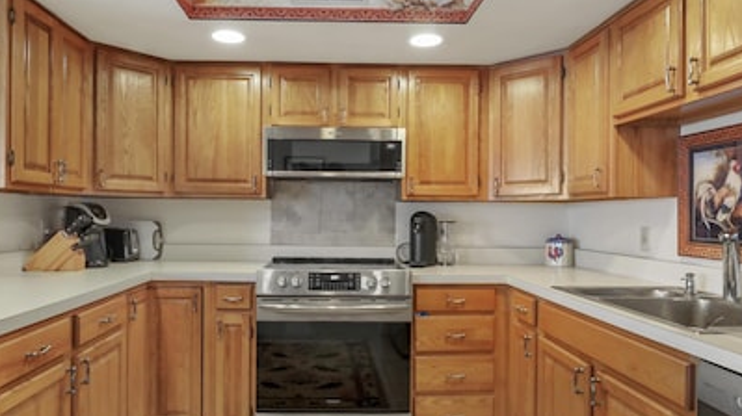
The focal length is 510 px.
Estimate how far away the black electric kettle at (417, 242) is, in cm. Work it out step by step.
Edge pixels: (417, 210), (417, 267)
Physical span ≈ 32.8 cm
Apparent span = 267 - 210 = 57 px
Depth = focal length × physical span / apparent span = 510 × 32.8 / 57 = 293.5 cm
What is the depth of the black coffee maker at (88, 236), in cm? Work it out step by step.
Edge pixels: (87, 202), (87, 267)
Physical span ≈ 34.4 cm
Apparent span = 267 - 202 = 65 px
Depth = focal length × physical span / apparent span = 510 × 34.4 / 65 = 269.9 cm
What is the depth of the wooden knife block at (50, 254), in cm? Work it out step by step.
Edge pixels: (23, 265), (85, 263)
Physical span ≈ 29.9 cm
Apparent span = √((85 - 23)² + (265 - 263)²) = 62 px
Depth = focal length × physical span / apparent span = 510 × 29.9 / 62 = 246.0 cm
